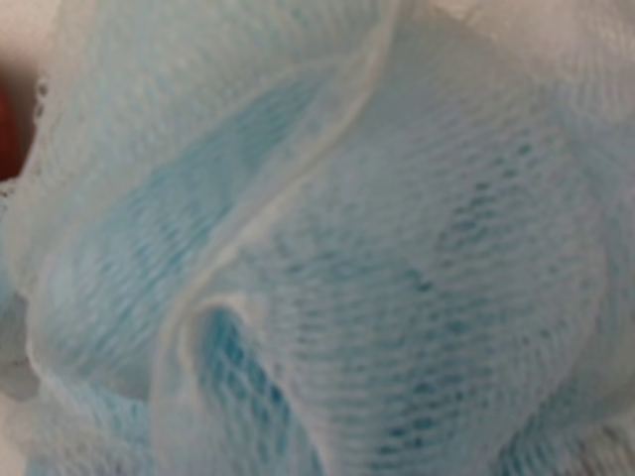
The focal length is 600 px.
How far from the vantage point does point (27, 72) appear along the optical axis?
14.8 centimetres

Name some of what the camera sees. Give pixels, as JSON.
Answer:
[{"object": "blue mesh", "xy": [327, 248]}]

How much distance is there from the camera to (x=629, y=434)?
9.9 cm
